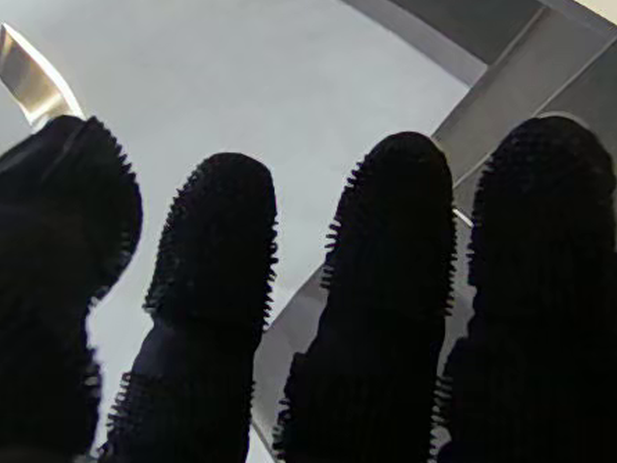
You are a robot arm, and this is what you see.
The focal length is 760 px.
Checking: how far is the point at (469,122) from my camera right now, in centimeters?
Roughly 57.1 cm.

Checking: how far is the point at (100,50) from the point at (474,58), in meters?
0.443 m

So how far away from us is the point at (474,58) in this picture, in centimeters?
Estimated at 59.3 cm.

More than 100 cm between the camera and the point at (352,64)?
No

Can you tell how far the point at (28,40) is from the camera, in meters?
It's roughly 0.866 m from the lens.

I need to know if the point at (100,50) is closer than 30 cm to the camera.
No

